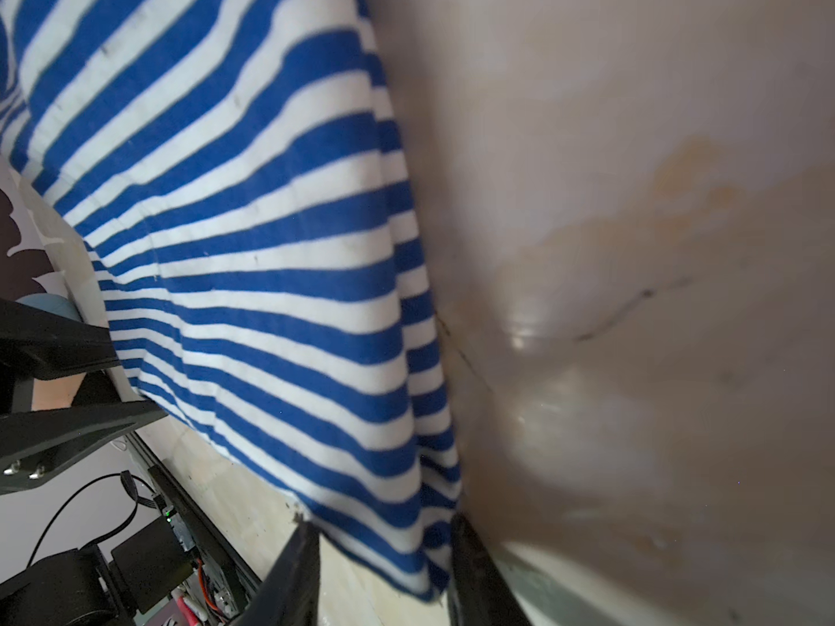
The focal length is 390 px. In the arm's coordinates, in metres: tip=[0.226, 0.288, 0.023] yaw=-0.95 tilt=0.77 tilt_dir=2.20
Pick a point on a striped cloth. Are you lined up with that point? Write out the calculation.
Striped cloth: at (193, 118)
Spot straight below the gripper: (386, 546)
Error right in the image ≈ -0.035 m
Error up in the image ≈ 0.088 m
Image right, in the arm's axes = (cos(yaw), sin(yaw)) = (cos(-0.95), sin(-0.95)) = (0.582, -0.813)
Image up, in the arm's axes = (-sin(yaw), cos(yaw)) = (0.813, 0.582)
Move = error right * image right + error up * image up = -0.035 * (0.582, -0.813) + 0.088 * (0.813, 0.582) = (0.051, 0.080) m
Goal = tip + move = (0.226, 0.288) + (0.051, 0.080) = (0.277, 0.368) m
Distance to move = sqrt(0.051^2 + 0.080^2) = 0.095 m
Lined up (within 0.02 m)? 0.095 >= 0.02, so no
